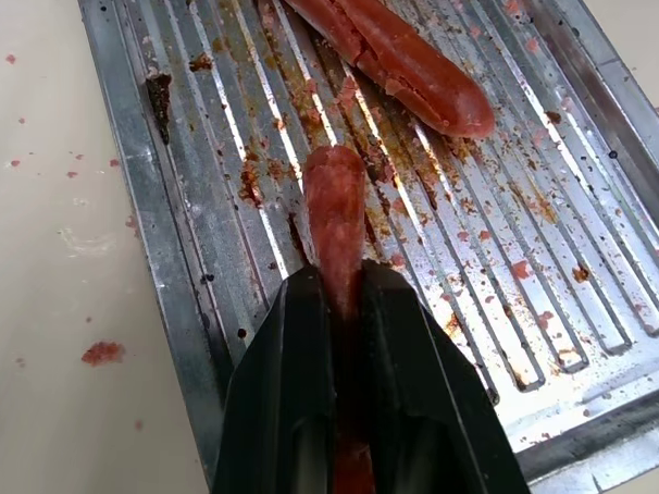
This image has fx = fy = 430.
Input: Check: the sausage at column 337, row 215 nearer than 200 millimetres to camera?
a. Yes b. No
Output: a
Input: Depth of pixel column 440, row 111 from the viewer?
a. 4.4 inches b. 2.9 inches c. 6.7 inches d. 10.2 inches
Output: a
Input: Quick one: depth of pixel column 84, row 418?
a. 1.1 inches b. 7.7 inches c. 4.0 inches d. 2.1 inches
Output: c
